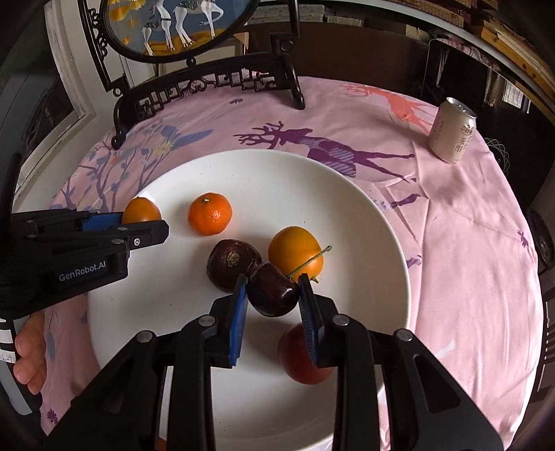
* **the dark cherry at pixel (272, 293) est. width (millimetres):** 29
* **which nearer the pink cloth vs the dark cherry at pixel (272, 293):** dark cherry
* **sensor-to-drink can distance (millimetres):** 205
